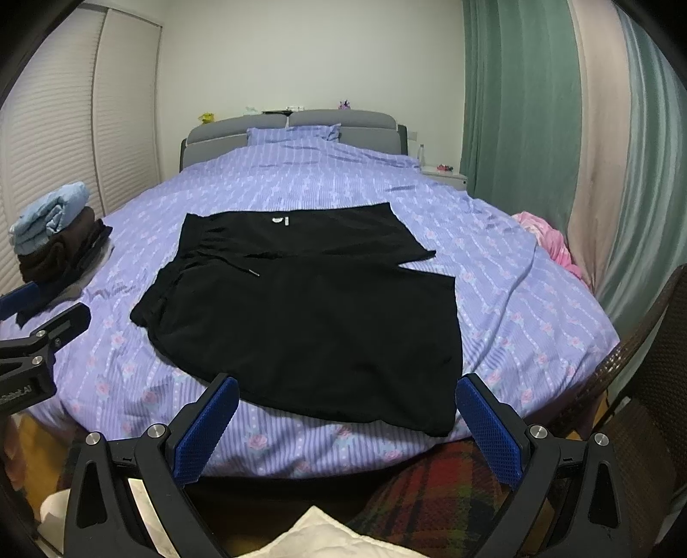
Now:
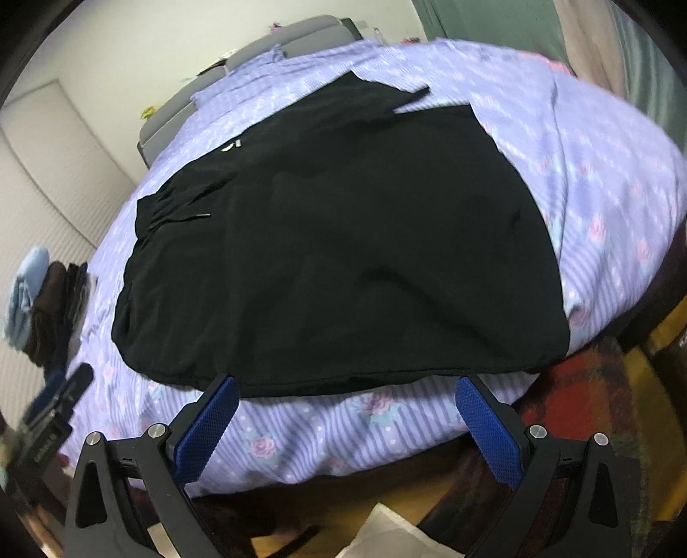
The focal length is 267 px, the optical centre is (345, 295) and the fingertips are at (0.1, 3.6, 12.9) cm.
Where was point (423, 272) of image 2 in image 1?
[388, 373]
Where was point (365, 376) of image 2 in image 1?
[344, 412]
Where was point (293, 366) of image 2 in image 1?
[303, 397]
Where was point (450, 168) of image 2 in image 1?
[422, 321]
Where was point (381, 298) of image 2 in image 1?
[362, 378]
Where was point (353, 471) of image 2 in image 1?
[309, 475]
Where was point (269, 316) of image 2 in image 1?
[295, 367]
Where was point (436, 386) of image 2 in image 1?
[376, 430]
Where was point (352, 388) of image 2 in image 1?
[332, 418]
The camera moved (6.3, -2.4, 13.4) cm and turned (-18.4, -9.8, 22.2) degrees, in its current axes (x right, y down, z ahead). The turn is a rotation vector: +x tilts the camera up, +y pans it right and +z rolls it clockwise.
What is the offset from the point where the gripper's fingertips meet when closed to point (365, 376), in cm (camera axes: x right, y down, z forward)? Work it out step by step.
In image 1: (344, 412)
Lens distortion: too large to triangulate
Estimated depth ≈ 14.2 cm
Right of the camera = (x − centre x) × depth / focal length = (365 − 345) × 14.2 / 267 = 1.1 cm
Down from the camera = (y − centre y) × depth / focal length = (376 − 295) × 14.2 / 267 = 4.3 cm
From the fingertips = (right, down, depth) − fingertips = (1.1, 4.3, 14.2) − (0.1, 3.6, 12.9) = (1.0, 0.7, 1.3) cm
If I closed now, would that point be between the fingertips? maybe
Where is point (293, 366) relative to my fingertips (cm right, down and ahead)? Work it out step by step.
In image 1: (303, 397)
Lens distortion: small
Without the rotation = (303, 397) rotated by (18.4, 9.8, -22.2) degrees = (372, 307)
Parallax in x = 372 − 293 = 79 px
Pixels from centre = 372 − 345 = 27 px
Depth = (focal length × move right − pixels from centre × move ahead) / parallax = (267 × 6.3 − 27 × 13.4) / 79 = (1682.1 − 361.8) / 79 = 1320.3 / 79 = 16.7 cm
Right of the camera ≈ -3.4 cm
Down from the camera ≈ 4.6 cm
From the fingertips = (right, down, depth) − fingertips = (-3.4, 4.6, 16.7) − (0.1, 3.6, 12.9) = (-3.5, 1.0, 3.8) cm
If I closed now, would that point be between the fingertips? no
